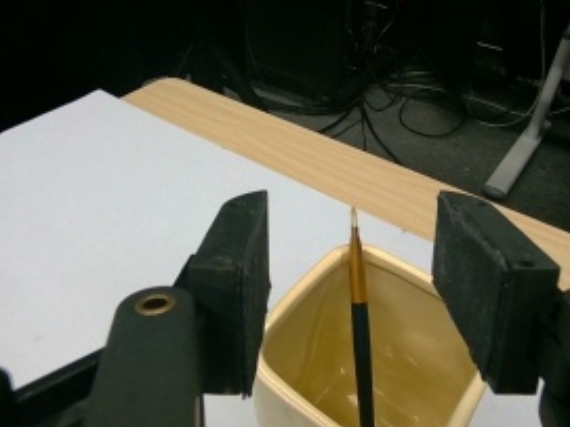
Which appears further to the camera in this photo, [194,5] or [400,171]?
[194,5]

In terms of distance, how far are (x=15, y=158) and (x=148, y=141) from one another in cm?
12.2

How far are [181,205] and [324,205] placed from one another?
0.403 feet

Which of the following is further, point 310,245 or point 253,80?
point 253,80

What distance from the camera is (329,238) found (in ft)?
1.20

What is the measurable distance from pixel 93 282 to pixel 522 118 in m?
1.69

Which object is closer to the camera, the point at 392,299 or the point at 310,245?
the point at 392,299

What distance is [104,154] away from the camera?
17.82 inches

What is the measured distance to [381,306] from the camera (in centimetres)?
22.3

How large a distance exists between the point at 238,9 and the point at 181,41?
207 mm

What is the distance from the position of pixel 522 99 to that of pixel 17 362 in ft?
6.22

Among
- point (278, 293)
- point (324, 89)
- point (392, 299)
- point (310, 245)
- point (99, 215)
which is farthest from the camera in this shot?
point (324, 89)

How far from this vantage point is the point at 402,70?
1.90 m

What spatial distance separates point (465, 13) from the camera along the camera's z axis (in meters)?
1.49

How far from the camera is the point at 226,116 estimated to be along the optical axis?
53.8cm

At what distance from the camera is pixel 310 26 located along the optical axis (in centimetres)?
145.5

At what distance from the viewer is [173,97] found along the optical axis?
57.2 cm

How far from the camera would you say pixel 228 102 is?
0.56 metres

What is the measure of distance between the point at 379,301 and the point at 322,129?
1424 mm

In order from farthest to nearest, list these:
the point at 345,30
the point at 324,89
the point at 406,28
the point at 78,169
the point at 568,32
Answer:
the point at 406,28 → the point at 324,89 → the point at 345,30 → the point at 568,32 → the point at 78,169

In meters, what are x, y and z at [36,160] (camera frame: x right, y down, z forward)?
(-0.234, -0.050, 0.446)

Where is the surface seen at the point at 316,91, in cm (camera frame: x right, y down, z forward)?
(11.4, -43.5, 161.1)

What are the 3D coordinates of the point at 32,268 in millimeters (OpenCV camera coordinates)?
(-186, 40, 352)
